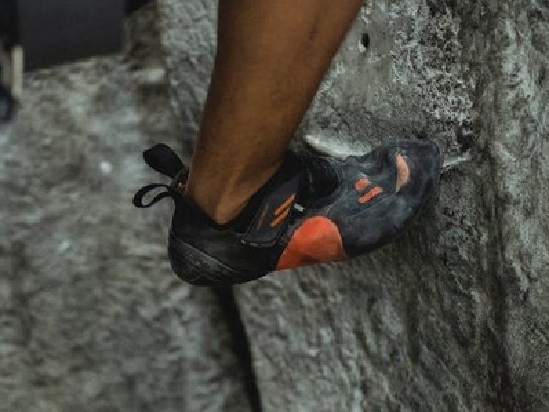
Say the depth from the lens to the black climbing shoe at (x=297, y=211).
Close to 173.9 cm.
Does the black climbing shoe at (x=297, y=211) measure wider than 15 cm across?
No
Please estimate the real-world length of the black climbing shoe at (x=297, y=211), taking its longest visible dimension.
Around 25.1 cm, longest side.
